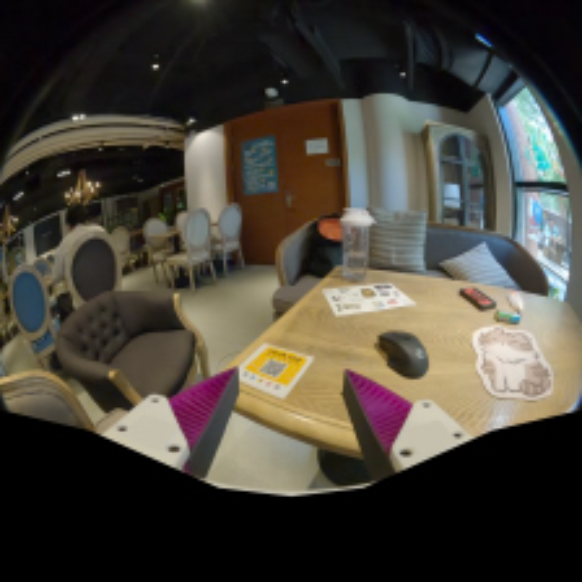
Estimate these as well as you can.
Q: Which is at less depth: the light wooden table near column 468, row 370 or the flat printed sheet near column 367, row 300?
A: The closer one is the light wooden table.
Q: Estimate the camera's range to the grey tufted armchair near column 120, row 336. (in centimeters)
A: Maybe 85.8 centimeters.
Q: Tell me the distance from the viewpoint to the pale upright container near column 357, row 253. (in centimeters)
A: Around 65.6 centimeters.
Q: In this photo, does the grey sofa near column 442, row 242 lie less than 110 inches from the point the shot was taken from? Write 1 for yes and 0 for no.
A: 1
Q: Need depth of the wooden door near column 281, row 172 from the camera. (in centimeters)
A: It's roughly 298.5 centimeters from the lens.
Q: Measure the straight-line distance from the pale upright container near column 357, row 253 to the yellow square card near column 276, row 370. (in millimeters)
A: The distance is about 443 millimeters.
